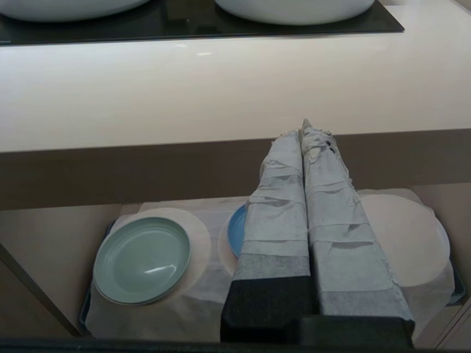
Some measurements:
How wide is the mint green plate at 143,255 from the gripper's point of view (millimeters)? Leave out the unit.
188

